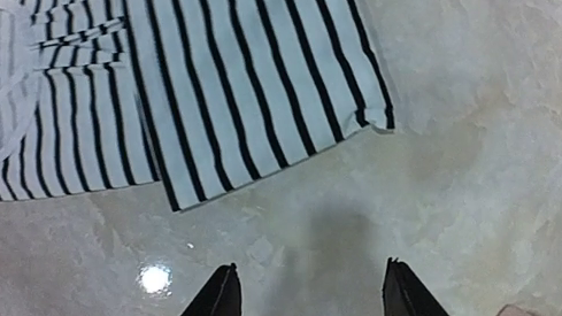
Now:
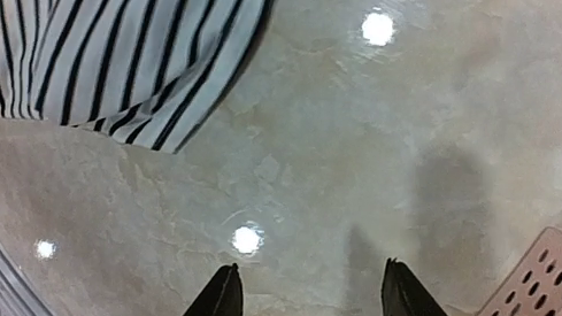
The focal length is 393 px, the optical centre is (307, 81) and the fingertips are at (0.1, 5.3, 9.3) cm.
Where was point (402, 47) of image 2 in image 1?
[399, 148]
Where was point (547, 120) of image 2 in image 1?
[515, 216]
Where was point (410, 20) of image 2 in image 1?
[409, 124]
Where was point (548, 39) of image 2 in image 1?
[523, 148]
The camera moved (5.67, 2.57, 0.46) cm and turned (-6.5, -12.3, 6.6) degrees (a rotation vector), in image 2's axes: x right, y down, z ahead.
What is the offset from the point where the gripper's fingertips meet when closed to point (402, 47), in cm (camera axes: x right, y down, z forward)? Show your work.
Match in image 1: (399, 148)
Lens distortion: small
Corrected for the turn = (399, 148) rotated by (6.5, 12.3, -6.6) degrees = (498, 89)
Parallax in x = 498 - 402 = 96 px
Pixels from centre = 498 - 307 = 191 px
Depth = (focal length × move right - pixels from centre × move ahead) / parallax = (393 × 5.67 - 191 × 0.46) / 96 = (2228.31 - 87.86) / 96 = 2140.45 / 96 = 22.3 cm
Right of the camera = (x - centre x) × depth / focal length = (402 - 307) × 22.3 / 393 = 5.4 cm
Down from the camera = (y - centre y) × depth / focal length = (47 - 81) × 22.3 / 393 = -1.9 cm
Offset = (right, down, depth) - fingertips = (5.4, -1.9, 22.3) - (0.1, 5.3, 9.3) = (5.3, -7.2, 13.0) cm
Between the fingers? no
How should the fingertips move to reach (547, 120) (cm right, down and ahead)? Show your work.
Match in image 1: (515, 216)
Lens distortion: too large to triangulate
Estimated depth ≈ 19.8 cm
Right of the camera ≈ 13.9 cm
Down from the camera ≈ 2.2 cm
Offset = (right, down, depth) - fingertips = (13.9, 2.2, 19.8) - (0.1, 5.3, 9.3) = (13.8, -3.1, 10.5) cm
Between the fingers? no
